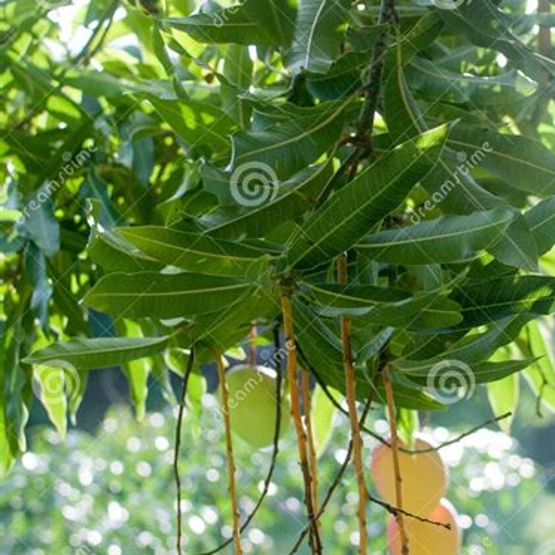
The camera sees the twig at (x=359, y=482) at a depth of 1.32m.
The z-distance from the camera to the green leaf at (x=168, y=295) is 1.37m.
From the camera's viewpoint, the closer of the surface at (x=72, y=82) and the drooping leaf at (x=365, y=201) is the drooping leaf at (x=365, y=201).
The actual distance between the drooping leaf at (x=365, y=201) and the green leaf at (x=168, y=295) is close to 0.17m.
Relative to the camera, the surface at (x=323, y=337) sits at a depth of 1.43m.
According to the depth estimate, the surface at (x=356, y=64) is 1.42m from the camera.
